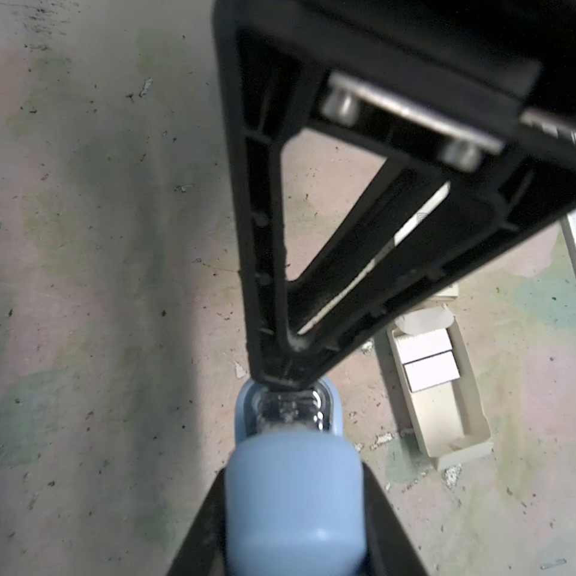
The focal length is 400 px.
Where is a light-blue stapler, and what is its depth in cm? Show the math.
Location: (292, 497)
Opposite edges: (224, 477), (363, 477)
Span in pixels = 363 − 224 = 139 px
True span ≈ 2.7 cm
Distance from the camera = focal length × true span ÷ span in pixels = 400 × 2.7 ÷ 139 = 7.8 cm
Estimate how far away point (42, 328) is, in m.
0.19
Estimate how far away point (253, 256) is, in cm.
7.5
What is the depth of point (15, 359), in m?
0.19
